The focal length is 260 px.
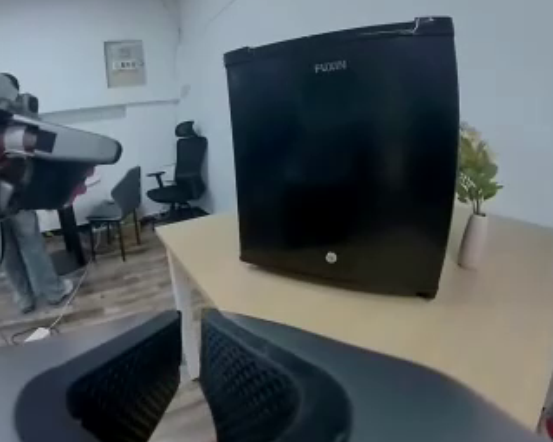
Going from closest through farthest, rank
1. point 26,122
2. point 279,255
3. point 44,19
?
point 26,122, point 279,255, point 44,19

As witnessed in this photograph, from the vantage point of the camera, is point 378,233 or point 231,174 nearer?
point 378,233

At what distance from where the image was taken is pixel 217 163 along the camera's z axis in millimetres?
2418

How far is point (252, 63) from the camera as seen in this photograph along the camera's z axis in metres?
0.439

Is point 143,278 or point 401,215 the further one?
point 143,278

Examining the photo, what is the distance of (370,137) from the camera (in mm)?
427

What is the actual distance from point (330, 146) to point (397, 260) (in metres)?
0.236

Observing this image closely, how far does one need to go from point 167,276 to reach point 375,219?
172.8cm

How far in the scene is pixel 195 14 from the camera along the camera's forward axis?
2014 mm

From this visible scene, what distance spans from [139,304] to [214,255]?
45.87 inches

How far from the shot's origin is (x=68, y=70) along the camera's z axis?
1.773 meters

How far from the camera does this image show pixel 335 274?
1.755ft

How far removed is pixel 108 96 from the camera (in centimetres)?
212.7

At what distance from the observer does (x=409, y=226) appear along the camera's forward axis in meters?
0.458

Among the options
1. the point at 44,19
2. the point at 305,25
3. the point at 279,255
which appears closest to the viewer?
the point at 279,255

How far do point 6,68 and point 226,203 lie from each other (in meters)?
2.628

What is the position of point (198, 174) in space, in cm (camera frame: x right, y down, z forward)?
(-77.8, -47.2, 255.5)

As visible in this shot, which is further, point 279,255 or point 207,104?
point 207,104

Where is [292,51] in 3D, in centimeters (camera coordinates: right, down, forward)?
(4.2, -28.9, 40.9)

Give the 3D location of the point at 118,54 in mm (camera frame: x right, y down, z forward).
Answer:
(-1569, -1763, 2063)

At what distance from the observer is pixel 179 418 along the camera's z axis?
2.980ft

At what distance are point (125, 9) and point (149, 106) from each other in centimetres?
116.5

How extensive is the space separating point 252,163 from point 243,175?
1.32 inches
